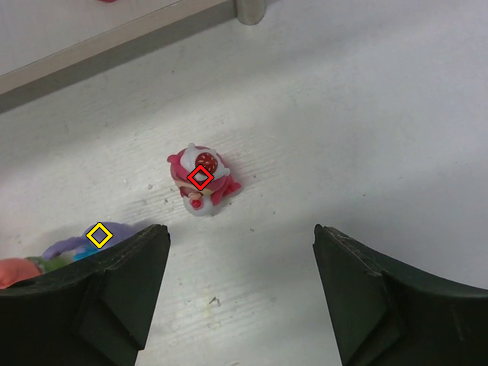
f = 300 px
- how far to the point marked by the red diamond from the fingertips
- 4.0 cm, roughly.
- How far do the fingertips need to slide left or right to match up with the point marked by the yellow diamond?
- Close to 7.9 cm left.
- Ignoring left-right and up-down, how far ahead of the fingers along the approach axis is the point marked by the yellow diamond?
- 0.5 cm forward.
